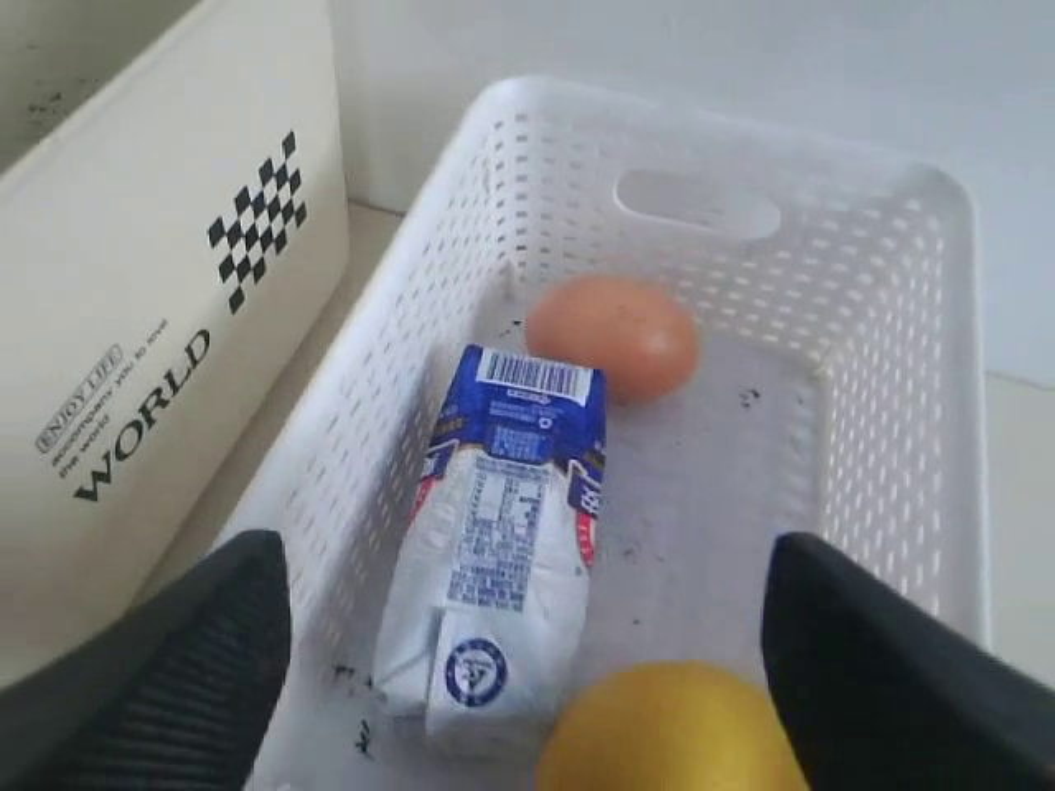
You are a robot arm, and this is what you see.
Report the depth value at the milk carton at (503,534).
202 millimeters
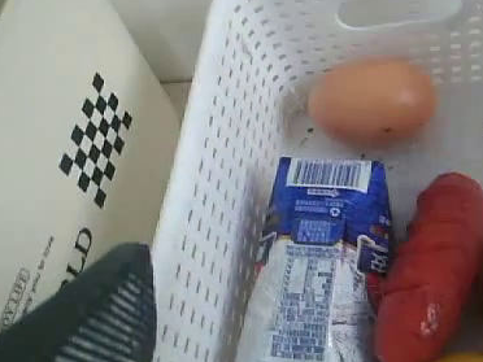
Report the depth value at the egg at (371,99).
279 millimeters
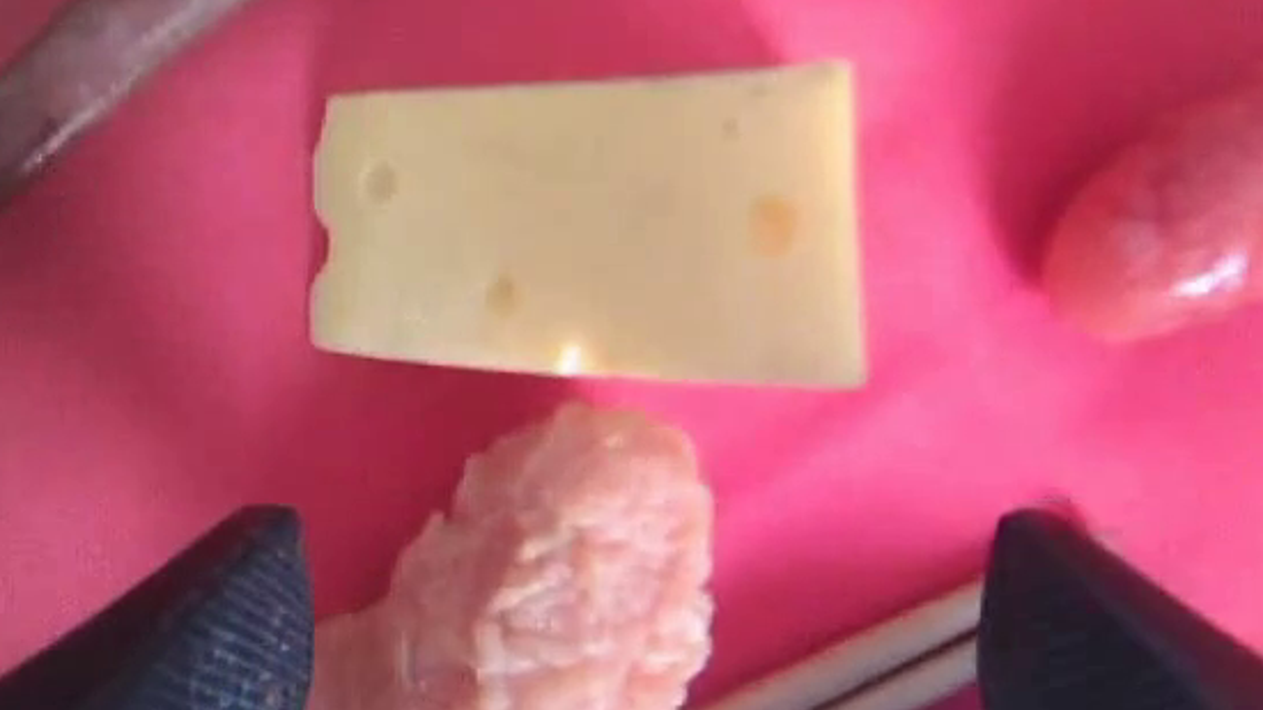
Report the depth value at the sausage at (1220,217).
142 millimeters
